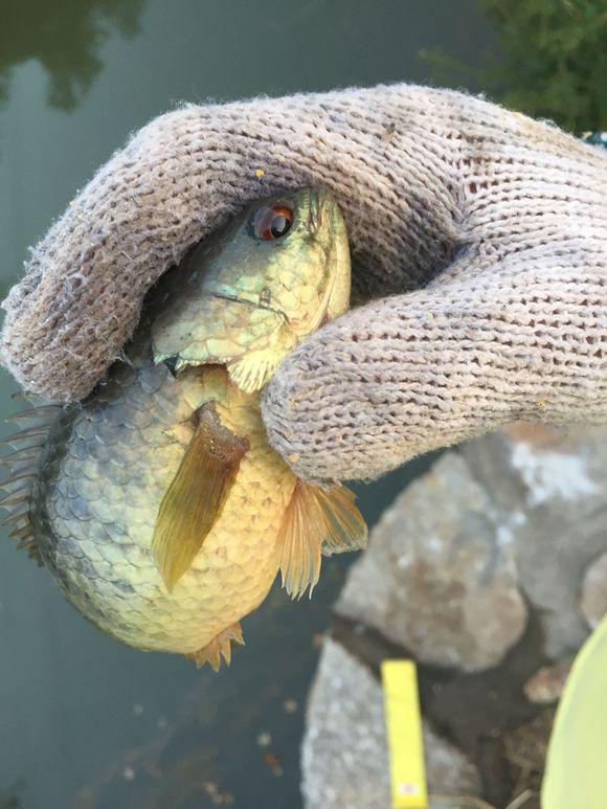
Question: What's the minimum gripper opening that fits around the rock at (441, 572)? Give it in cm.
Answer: 17.0 cm

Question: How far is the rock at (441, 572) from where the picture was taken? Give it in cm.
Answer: 81.0 cm

